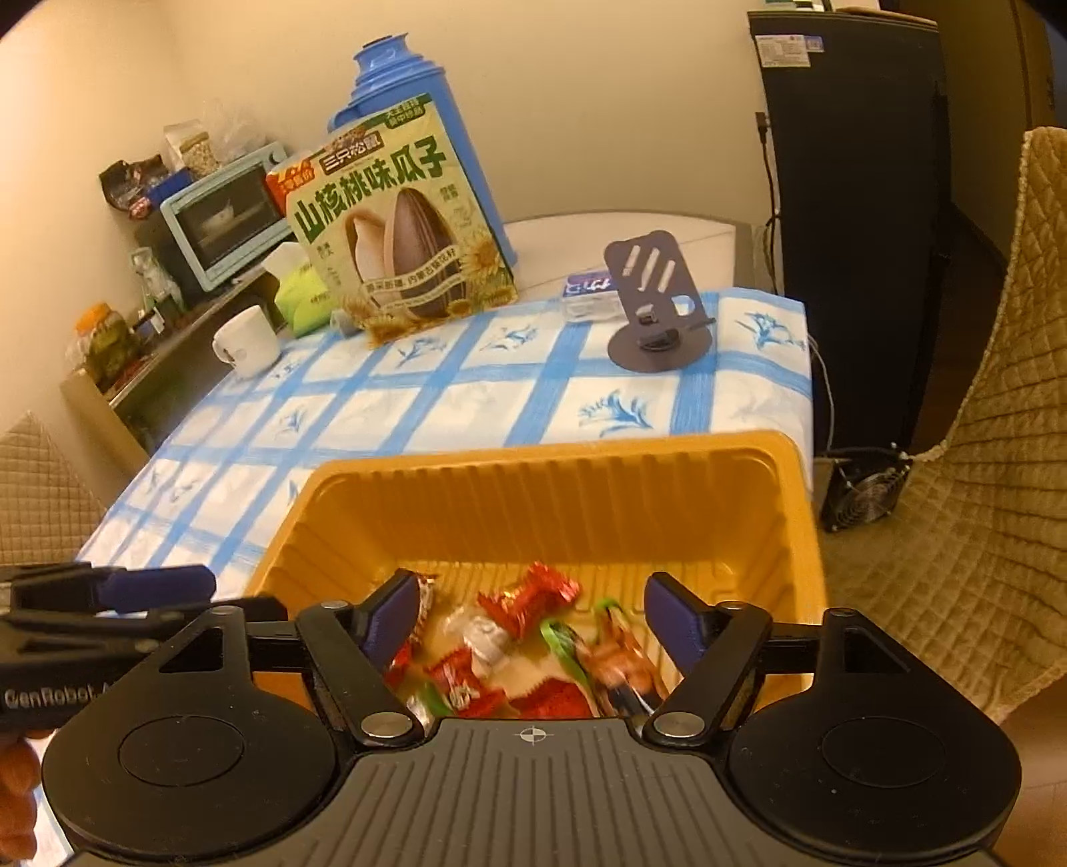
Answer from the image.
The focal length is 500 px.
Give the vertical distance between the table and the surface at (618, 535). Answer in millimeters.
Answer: Approx. 21 mm.
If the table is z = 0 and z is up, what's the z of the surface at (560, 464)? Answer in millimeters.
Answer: Approx. 63 mm.
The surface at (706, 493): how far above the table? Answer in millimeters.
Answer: Approx. 44 mm.
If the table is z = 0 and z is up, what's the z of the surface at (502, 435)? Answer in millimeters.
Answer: Approx. 0 mm.
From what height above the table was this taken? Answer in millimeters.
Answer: Approx. 229 mm.
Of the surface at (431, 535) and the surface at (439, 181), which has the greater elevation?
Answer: The surface at (439, 181).
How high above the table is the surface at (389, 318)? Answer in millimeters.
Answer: Approx. 29 mm.
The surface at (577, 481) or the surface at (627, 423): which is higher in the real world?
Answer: The surface at (577, 481).
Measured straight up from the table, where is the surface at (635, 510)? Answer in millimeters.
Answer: Approx. 36 mm.
